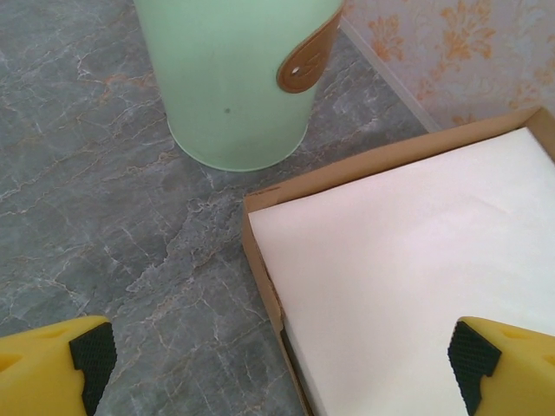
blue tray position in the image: No blue tray in view
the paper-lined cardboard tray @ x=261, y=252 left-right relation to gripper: Left
